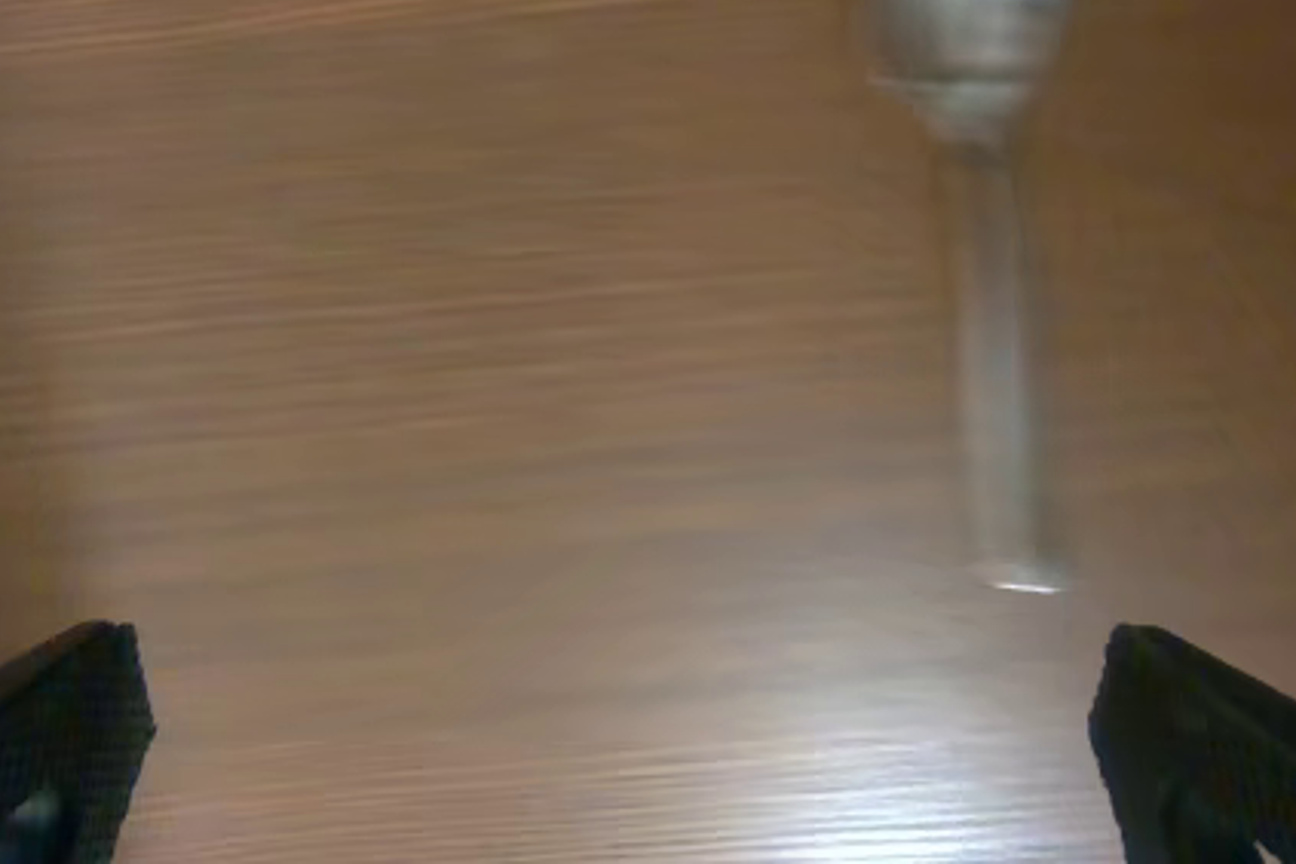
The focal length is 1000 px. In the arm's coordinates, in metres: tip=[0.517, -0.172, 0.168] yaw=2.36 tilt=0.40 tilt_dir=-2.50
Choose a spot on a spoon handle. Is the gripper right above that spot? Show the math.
Spoon handle: at (1018, 568)
Spot straight below the gripper: (572, 418)
Gap right in the image: about 0.123 m
Gap up in the image: about -0.043 m
Image right, in the arm's axes = (cos(yaw), sin(yaw)) = (cos(2.36), sin(2.36)) = (-0.710, 0.704)
Image up, in the arm's axes = (-sin(yaw), cos(yaw)) = (-0.704, -0.710)
Move = gap right * image right + gap up * image up = 0.123 * (-0.710, 0.704) + (-0.043) * (-0.704, -0.710) = (-0.057, 0.117) m
Goal = tip + move = (0.517, -0.172) + (-0.057, 0.117) = (0.460, -0.055) m
Distance to move = sqrt((-0.057)^2 + 0.117^2) = 0.130 m
Lined up (within 0.02 m)? 0.130 >= 0.02, so no
